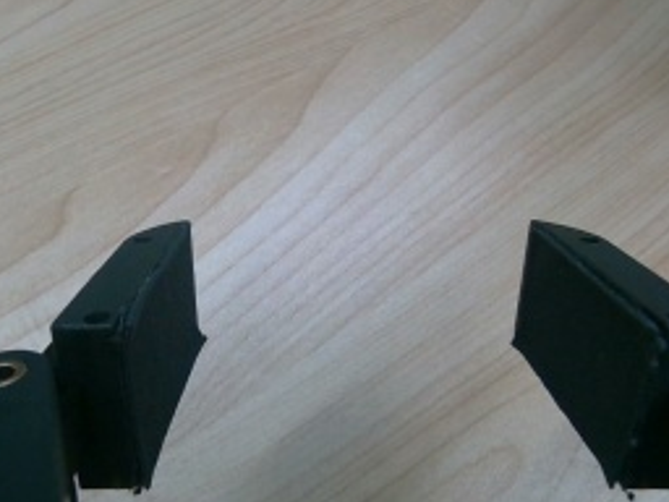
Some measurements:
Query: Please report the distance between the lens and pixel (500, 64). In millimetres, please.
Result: About 203 mm from the camera.
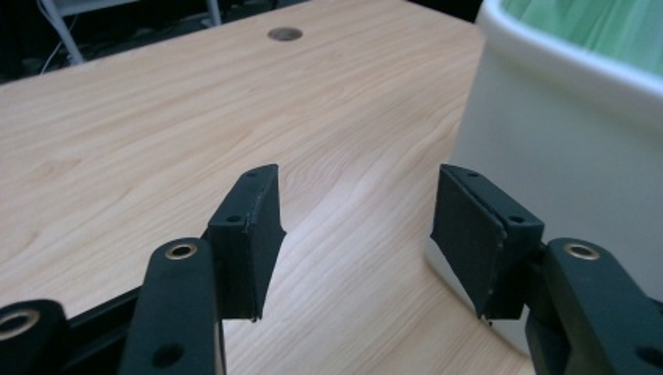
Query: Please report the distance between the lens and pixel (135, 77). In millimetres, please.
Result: About 384 mm from the camera.
